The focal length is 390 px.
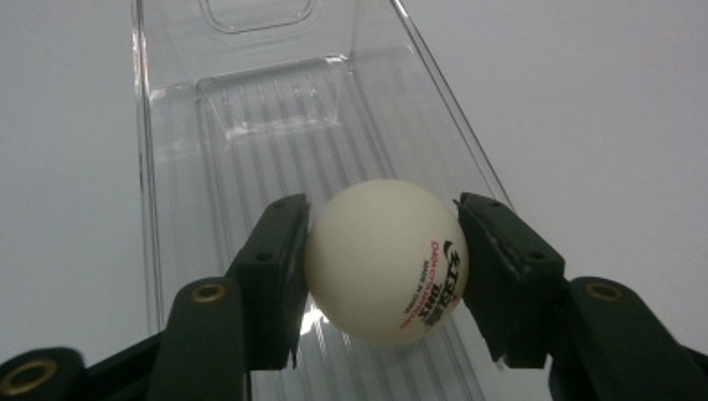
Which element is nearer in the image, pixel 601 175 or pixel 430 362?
pixel 430 362

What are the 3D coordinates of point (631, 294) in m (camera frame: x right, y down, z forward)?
(0.048, 0.016, 0.068)

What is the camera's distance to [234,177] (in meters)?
0.198

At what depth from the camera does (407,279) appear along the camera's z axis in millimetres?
83

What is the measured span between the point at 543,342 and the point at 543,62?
0.709 feet

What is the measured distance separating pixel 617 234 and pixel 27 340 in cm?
27.3

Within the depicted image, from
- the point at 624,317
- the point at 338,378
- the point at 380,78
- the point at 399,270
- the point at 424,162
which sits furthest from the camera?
the point at 380,78

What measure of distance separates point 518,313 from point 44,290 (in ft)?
0.653

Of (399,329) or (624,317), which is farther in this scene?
(399,329)

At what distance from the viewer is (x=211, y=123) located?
0.695 feet

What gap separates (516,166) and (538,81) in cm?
6.5

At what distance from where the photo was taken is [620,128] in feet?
0.723

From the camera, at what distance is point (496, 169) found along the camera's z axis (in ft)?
0.673

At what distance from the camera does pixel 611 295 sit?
68 millimetres

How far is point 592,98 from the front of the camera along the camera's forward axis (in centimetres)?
23.0

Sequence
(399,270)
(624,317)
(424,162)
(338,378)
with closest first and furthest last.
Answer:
1. (624,317)
2. (399,270)
3. (338,378)
4. (424,162)

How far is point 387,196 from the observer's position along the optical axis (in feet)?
0.307

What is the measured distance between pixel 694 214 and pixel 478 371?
0.139 m

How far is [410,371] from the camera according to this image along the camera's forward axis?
15.9cm

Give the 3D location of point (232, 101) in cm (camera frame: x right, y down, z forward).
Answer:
(-6.9, -5.6, 21.9)

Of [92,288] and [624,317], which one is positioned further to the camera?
[92,288]

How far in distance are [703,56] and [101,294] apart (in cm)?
36.7

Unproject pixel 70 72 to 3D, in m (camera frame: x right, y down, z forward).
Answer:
(-0.169, -0.076, 0.227)
